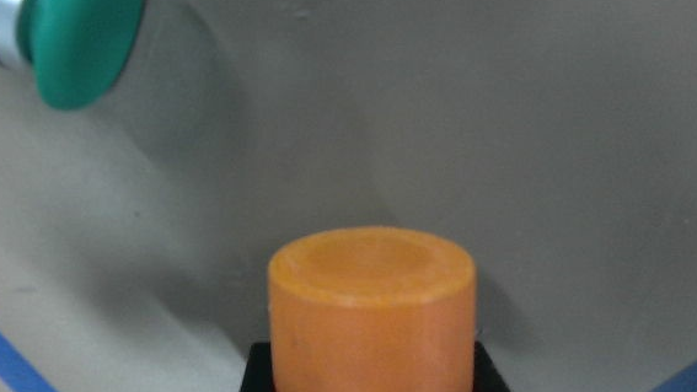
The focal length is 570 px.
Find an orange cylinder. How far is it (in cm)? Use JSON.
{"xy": [373, 304], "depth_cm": 11.6}
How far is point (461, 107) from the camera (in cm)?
15.4
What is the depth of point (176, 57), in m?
0.148
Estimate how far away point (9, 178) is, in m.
0.152
